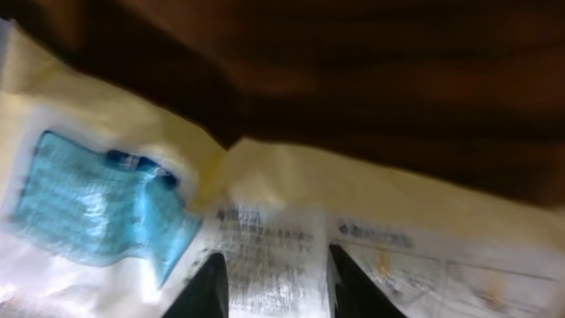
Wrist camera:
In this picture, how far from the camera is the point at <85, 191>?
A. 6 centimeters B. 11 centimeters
B
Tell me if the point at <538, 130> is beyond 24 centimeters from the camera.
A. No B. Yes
A
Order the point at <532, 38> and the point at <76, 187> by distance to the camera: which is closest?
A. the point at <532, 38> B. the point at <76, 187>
B
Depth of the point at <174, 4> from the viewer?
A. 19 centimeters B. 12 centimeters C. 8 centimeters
B
